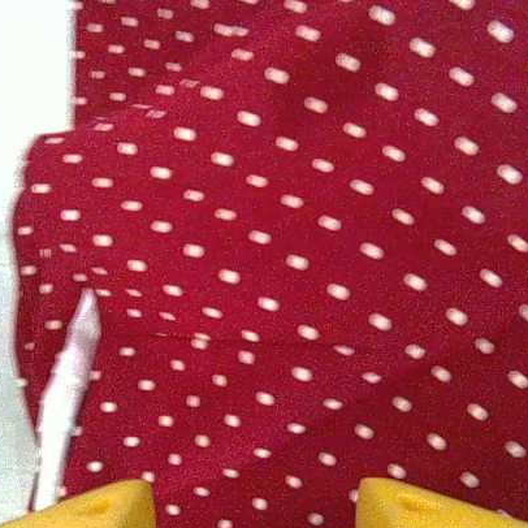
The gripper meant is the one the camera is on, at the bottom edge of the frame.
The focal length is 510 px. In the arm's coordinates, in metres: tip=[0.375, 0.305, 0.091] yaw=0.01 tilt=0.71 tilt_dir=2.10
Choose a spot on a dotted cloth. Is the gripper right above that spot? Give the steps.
Dotted cloth: pixel (363, 228)
Spot straight below the gripper: (318, 471)
Gap right in the picture ~ 0.016 m
Gap up in the picture ~ 0.061 m
Picture right, in the arm's axes = (cos(yaw), sin(yaw)) = (cos(0.01), sin(0.01)) = (1.000, 0.010)
Picture up, in the arm's axes = (-sin(yaw), cos(yaw)) = (-0.010, 1.000)
Move = gap right * picture right + gap up * picture up = 0.016 * (1.000, 0.010) + 0.061 * (-0.010, 1.000) = (0.015, 0.061) m
Target = tip + move = (0.375, 0.305) + (0.015, 0.061) = (0.390, 0.366) m
Distance to move = sqrt(0.015**2 + 0.061**2) = 0.063 m
Lined up (within 0.02 m)? 0.063 >= 0.02, so no
